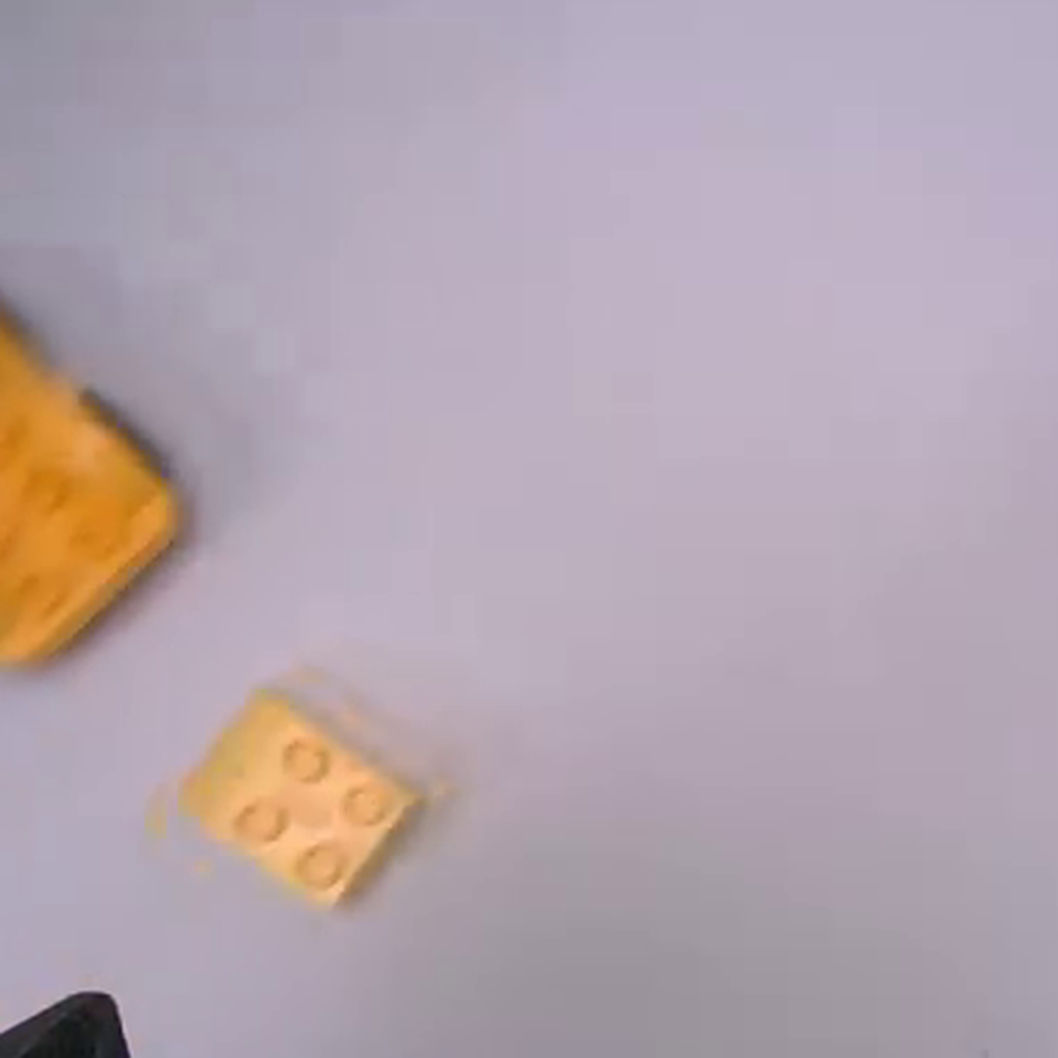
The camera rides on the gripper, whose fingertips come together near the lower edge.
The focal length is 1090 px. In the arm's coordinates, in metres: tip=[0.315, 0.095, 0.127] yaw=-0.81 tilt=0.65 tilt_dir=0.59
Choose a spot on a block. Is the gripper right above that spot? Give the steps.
Block: pixel (281, 790)
Where the gripper would land: (579, 927)
Gap right in the image ≈ -0.064 m
Gap up in the image ≈ 0.031 m
Image right, in the arm's axes = (cos(yaw), sin(yaw)) = (cos(-0.81), sin(-0.81)) = (0.689, -0.724)
Image up, in the arm's axes = (-sin(yaw), cos(yaw)) = (0.724, 0.689)
Move = gap right * image right + gap up * image up = -0.064 * (0.689, -0.724) + 0.031 * (0.724, 0.689) = (-0.022, 0.068) m
Target = tip + move = (0.315, 0.095) + (-0.022, 0.068) = (0.293, 0.163) m
Distance to move = sqrt((-0.022)^2 + 0.068^2) = 0.071 m
Lined up (within 0.02 m)? 0.071 >= 0.02, so no
